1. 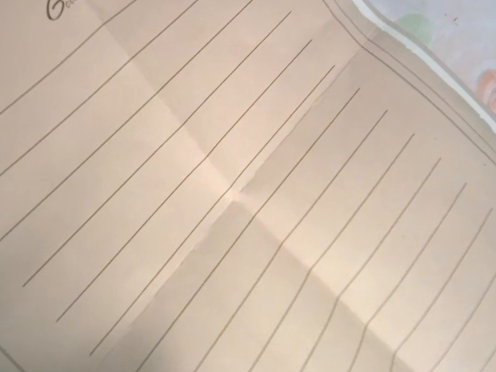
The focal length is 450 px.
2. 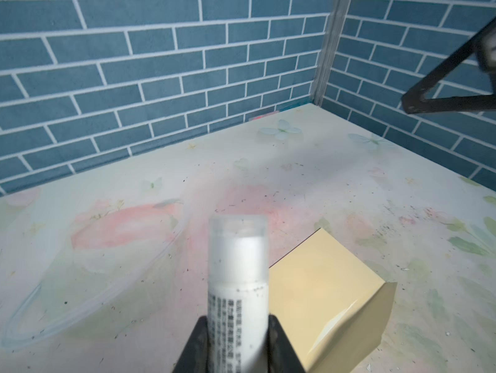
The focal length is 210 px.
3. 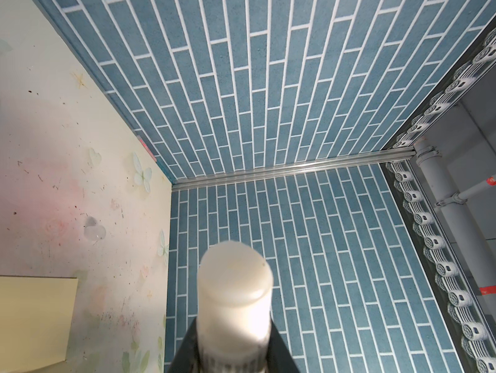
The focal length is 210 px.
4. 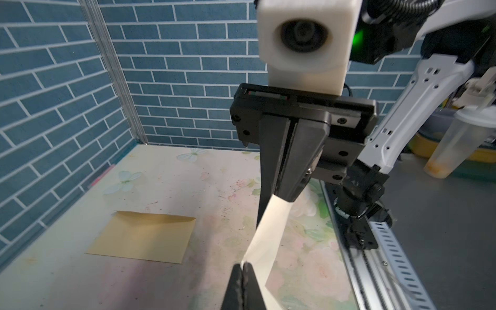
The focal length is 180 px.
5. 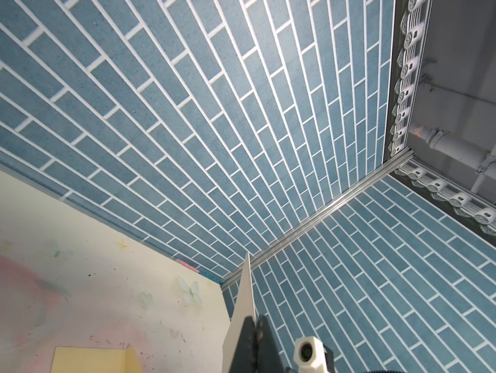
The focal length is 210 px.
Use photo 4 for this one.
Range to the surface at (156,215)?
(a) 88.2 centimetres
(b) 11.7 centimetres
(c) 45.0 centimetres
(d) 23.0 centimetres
(c)
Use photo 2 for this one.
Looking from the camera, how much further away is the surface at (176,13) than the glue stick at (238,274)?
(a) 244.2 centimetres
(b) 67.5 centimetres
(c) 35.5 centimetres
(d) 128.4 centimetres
(c)
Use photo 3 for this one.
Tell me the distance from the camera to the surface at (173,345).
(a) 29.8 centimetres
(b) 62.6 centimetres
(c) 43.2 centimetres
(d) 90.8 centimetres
(b)
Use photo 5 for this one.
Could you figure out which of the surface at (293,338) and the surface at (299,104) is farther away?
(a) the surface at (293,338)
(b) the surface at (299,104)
(a)
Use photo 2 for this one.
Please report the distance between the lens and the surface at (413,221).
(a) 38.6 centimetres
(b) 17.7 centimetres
(a)
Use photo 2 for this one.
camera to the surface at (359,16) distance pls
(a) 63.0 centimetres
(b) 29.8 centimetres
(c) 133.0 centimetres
(a)
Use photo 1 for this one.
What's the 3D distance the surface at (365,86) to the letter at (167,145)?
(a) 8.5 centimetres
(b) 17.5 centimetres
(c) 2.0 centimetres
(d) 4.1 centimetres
(a)
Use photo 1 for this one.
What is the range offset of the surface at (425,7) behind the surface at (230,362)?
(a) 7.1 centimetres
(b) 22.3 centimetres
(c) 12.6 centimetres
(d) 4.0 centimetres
(a)
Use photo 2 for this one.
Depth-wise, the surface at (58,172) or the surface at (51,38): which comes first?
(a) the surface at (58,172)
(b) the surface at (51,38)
(b)
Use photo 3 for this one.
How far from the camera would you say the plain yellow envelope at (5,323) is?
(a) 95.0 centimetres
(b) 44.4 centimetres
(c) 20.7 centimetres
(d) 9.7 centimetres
(c)
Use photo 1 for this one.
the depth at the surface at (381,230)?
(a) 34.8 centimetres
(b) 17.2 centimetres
(b)
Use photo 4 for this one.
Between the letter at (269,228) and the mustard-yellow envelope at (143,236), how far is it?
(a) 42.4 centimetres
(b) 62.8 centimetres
(a)
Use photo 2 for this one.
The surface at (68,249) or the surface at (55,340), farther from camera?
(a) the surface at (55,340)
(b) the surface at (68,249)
(b)
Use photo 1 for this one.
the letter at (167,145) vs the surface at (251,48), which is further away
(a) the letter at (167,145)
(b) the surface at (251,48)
(b)
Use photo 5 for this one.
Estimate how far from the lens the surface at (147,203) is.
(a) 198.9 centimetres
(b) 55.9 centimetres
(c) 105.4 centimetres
(b)
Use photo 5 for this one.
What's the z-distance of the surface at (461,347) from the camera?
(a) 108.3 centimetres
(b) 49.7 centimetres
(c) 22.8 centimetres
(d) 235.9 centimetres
(b)
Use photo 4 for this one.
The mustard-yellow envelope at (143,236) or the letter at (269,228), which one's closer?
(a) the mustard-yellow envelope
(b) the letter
(b)
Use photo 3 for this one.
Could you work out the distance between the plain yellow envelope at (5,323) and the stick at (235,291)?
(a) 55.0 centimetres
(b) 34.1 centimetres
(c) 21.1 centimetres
(b)
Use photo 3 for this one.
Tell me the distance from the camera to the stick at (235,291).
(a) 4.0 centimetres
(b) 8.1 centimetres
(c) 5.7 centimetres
(c)
